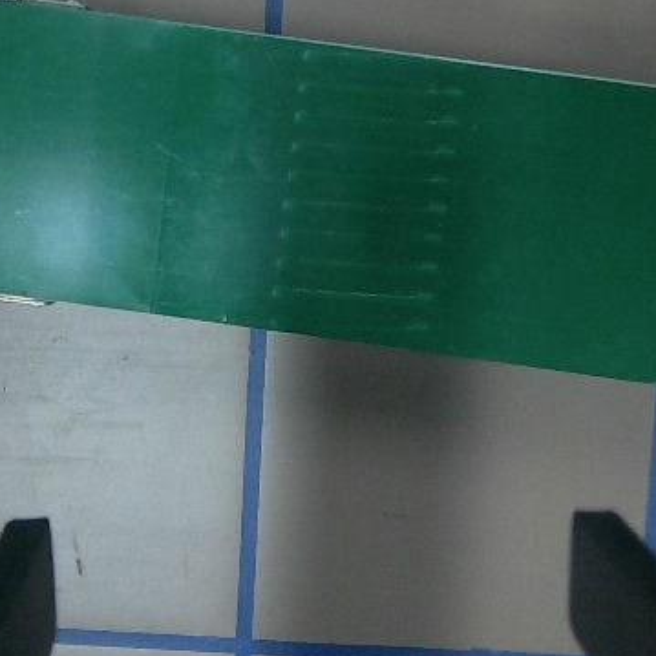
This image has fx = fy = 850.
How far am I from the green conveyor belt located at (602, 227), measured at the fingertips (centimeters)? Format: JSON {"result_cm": 32.3}
